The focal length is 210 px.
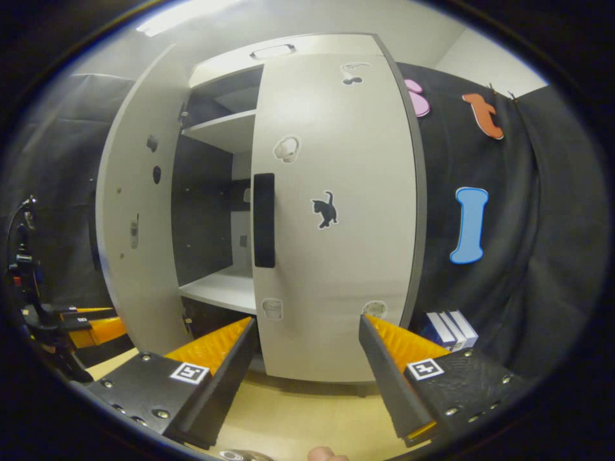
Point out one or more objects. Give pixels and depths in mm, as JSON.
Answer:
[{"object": "white shelf", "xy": [221, 291], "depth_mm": 452}]

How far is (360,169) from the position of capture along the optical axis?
28.8cm

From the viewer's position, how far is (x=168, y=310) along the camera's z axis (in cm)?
38.1

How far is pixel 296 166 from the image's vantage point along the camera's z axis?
30.3cm

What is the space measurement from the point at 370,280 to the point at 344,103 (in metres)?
0.337

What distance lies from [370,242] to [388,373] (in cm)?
23.7

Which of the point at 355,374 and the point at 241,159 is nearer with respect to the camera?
the point at 355,374

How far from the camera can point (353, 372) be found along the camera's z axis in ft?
1.018

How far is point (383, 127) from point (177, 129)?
1.564ft

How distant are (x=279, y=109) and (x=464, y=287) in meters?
0.868

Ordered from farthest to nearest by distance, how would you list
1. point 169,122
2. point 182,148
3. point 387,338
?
point 182,148 → point 169,122 → point 387,338

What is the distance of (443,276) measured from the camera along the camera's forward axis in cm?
61.3

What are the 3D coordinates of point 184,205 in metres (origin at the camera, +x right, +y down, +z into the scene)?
(-0.320, -0.075, 0.459)

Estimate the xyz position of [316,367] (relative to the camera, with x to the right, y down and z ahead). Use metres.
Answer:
(0.019, 0.314, 0.325)

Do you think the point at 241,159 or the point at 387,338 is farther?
the point at 241,159

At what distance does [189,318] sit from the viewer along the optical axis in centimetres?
45.2

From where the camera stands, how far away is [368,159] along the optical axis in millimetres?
284

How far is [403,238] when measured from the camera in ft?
0.946
